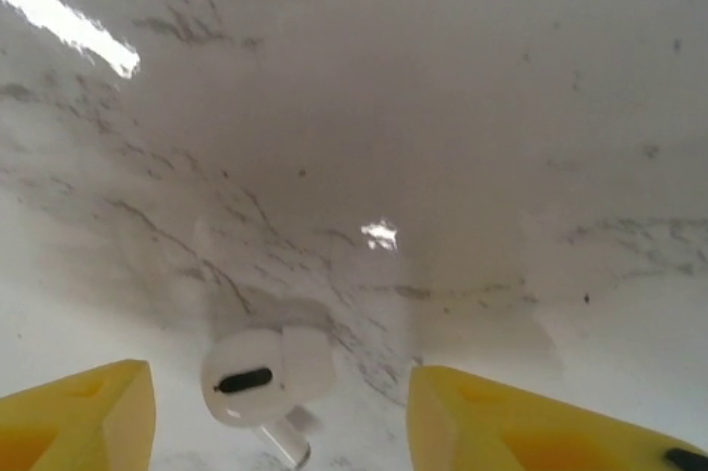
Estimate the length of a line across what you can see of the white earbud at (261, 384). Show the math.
Physical size ≈ 1.8 cm
Endpoints: (203, 365), (310, 400)
Size in pixels = √((310 - 203)² + (400 - 365)²) = 113 px
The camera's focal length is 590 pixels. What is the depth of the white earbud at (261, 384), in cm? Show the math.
Distance = focal length × physical size / size in pixels = 590 × 1.8 / 113 = 9.4 cm
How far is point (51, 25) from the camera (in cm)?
8.2
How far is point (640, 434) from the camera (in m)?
0.067
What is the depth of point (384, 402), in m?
0.108
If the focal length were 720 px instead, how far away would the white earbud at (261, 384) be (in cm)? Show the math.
Distance = focal length × physical size / size in pixels = 720 × 1.8 / 113 = 11.5 cm
